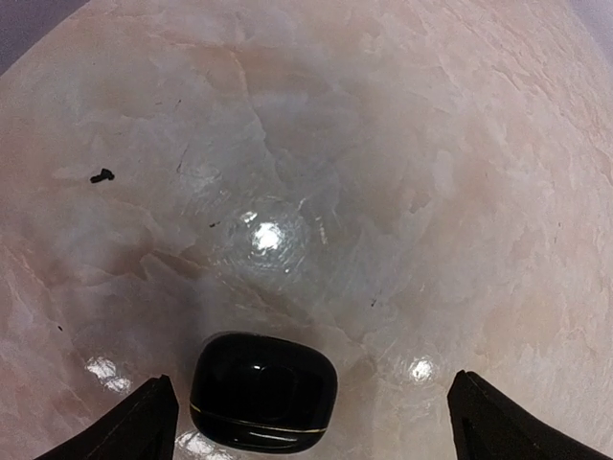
- lens-to-point (560, 250) distance: 18.6 centimetres
- point (532, 56) depth estimate: 20.7 centimetres
- point (188, 353) to point (57, 329) straight line: 5.7 centimetres
